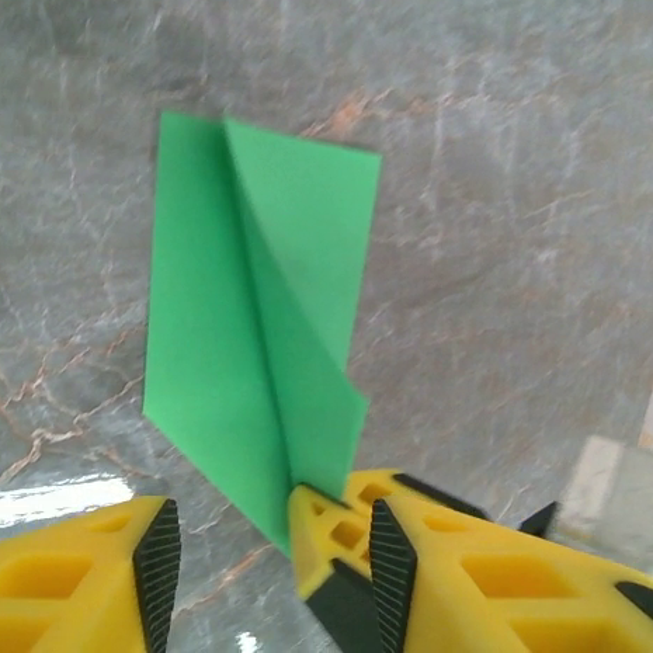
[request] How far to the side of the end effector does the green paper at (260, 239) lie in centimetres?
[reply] left by 0.5 cm
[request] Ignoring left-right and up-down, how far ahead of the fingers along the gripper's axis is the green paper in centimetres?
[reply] about 10.8 cm
